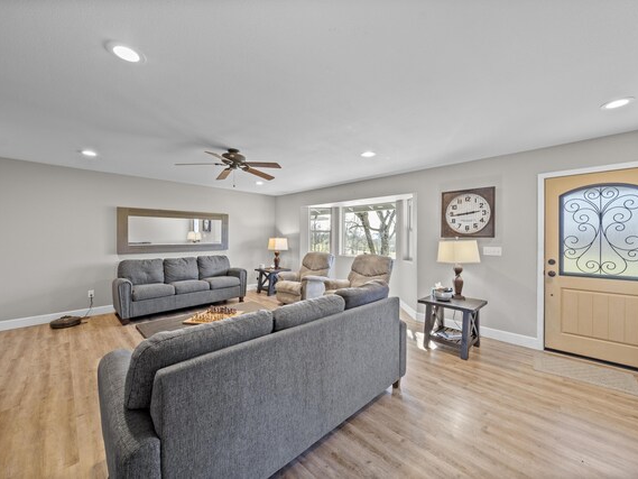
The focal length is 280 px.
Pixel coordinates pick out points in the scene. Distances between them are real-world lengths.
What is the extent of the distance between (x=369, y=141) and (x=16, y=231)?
4.96 metres

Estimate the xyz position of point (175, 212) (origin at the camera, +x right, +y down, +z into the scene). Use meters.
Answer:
(-2.79, -0.52, 5.38)

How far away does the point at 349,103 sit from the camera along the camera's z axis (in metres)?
2.20

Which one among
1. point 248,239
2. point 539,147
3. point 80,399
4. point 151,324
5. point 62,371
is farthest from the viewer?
point 248,239

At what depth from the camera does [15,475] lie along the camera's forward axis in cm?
152

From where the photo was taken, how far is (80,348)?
3.22 metres

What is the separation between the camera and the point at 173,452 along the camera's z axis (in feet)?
3.45

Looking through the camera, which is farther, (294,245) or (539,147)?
(294,245)

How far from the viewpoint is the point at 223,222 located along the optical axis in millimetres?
6115

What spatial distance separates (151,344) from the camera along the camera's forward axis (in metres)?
1.14

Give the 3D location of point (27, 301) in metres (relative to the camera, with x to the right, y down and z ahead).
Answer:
(-4.16, 0.88, 3.96)

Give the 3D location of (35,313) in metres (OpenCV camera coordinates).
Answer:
(-4.11, 1.07, 4.01)

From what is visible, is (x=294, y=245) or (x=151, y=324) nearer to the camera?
(x=151, y=324)

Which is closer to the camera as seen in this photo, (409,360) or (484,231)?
(409,360)

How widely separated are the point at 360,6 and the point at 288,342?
66.6 inches

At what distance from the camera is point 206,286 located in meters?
4.90

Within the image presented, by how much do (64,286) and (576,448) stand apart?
6.10 metres

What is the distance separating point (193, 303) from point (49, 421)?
285 centimetres

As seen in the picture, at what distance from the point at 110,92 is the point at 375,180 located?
380 centimetres

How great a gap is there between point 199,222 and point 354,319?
480 centimetres

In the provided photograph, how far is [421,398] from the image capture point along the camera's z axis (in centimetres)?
225

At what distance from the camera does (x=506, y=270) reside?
3.42 meters

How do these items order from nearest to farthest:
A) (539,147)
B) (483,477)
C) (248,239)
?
(483,477) → (539,147) → (248,239)
